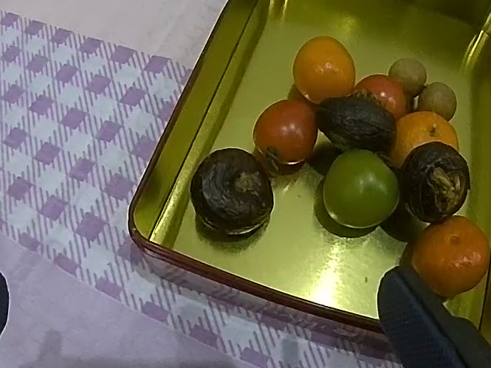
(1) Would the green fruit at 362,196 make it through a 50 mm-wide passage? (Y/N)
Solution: Y
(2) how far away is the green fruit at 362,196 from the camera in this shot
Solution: approximately 0.198 m
